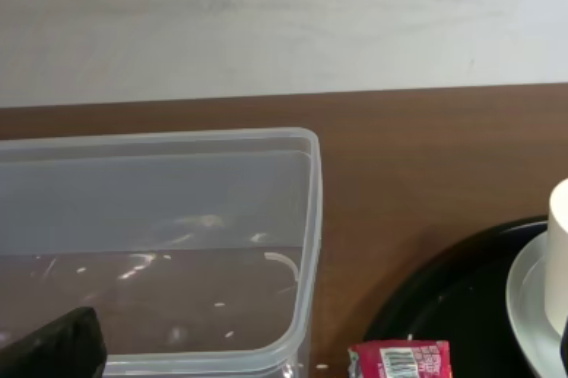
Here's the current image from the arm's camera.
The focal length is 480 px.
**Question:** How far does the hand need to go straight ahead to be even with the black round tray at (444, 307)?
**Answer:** 167 millimeters

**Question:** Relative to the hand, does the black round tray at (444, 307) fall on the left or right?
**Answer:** right

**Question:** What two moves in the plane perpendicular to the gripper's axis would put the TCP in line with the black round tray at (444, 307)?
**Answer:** right 71 millimeters, down 150 millimeters

